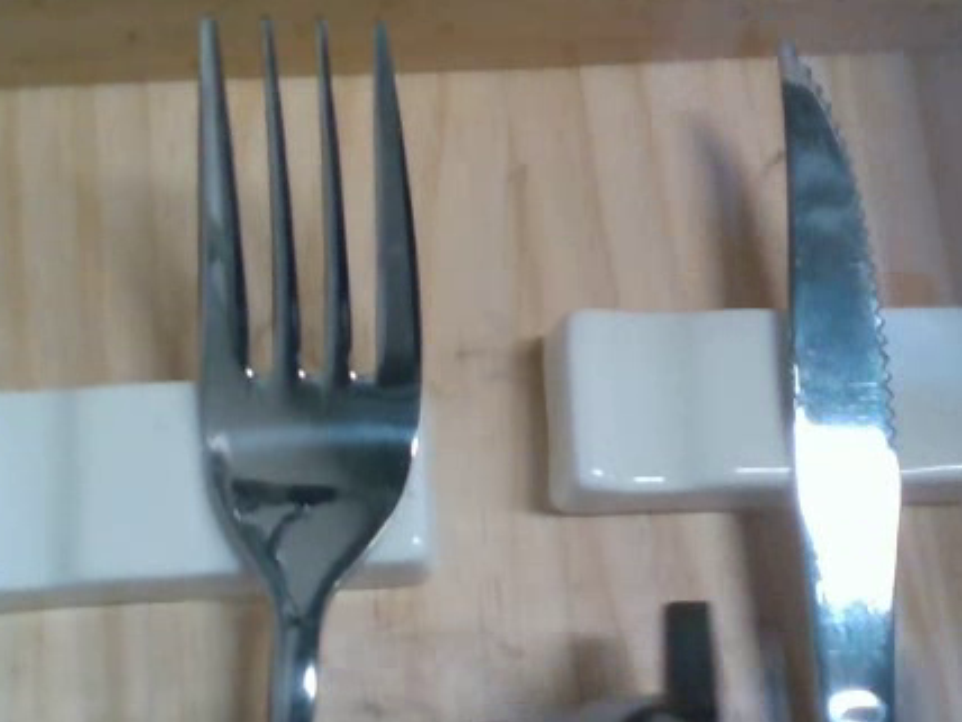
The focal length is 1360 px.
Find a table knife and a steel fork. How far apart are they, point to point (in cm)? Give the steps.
Table knife: at (841, 428), depth ≈ 22.2 cm
Steel fork: at (302, 410), depth ≈ 20.4 cm
Difference across the image ≈ 8.4 cm
Depth difference = 22.2 − 20.4 = 1.8 cm
Straight-line distance = √(difference across the image² + depth difference²) = √(8.4² + 1.8²) = 8.6 cm
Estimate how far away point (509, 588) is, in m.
0.225
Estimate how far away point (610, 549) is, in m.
0.229
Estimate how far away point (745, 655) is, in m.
0.228
